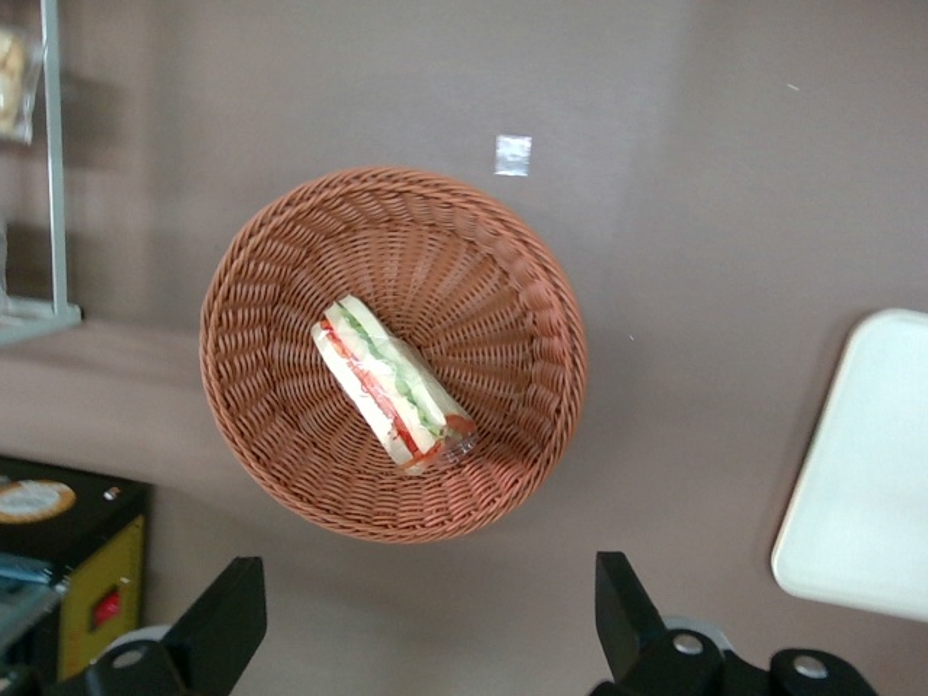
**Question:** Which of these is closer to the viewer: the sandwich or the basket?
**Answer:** the sandwich

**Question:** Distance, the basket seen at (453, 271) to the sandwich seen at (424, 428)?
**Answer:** 14.0cm

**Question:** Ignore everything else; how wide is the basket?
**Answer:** 29.1cm

